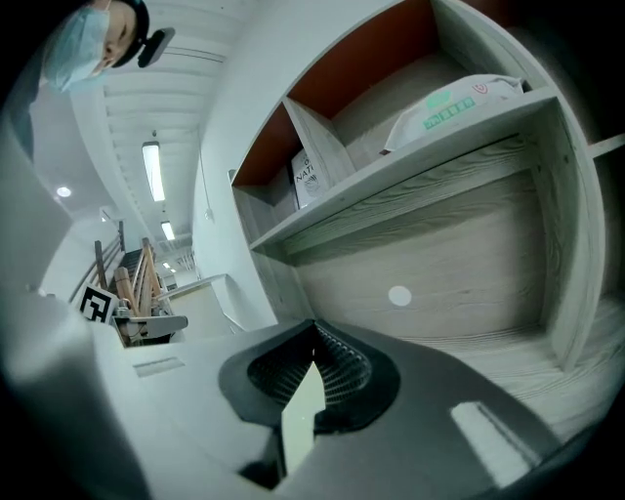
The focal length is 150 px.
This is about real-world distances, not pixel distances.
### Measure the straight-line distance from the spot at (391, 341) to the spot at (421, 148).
approx. 16.4cm

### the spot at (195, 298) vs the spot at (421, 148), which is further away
the spot at (195, 298)

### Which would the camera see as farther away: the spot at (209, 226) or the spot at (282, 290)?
the spot at (209, 226)

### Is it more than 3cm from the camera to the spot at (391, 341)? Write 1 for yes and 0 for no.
1

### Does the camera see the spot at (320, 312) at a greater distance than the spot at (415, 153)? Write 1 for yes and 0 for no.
1

